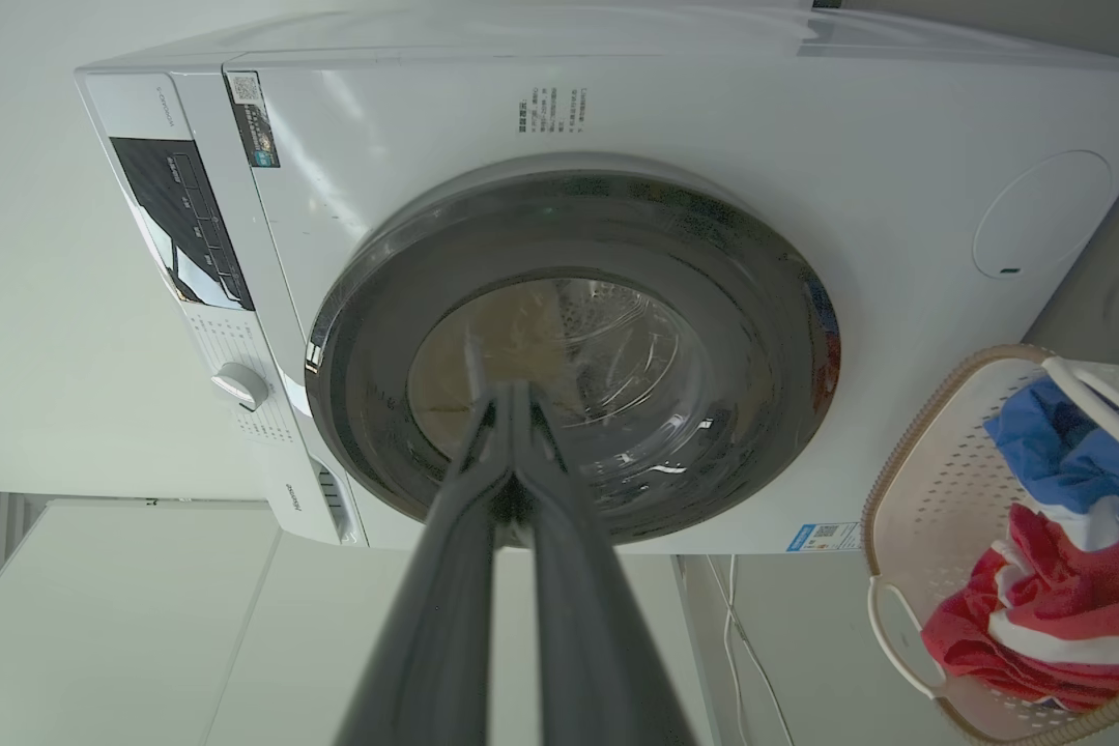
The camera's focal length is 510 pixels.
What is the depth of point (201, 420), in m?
1.451
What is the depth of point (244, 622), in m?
1.201
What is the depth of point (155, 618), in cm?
121.6
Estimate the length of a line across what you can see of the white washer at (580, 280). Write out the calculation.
Real size: about 80.5 cm
Edges: (167, 282), (1061, 278)
Size in the image = sqrt((1061 - 167)^2 + (282 - 278)^2) = 894 px
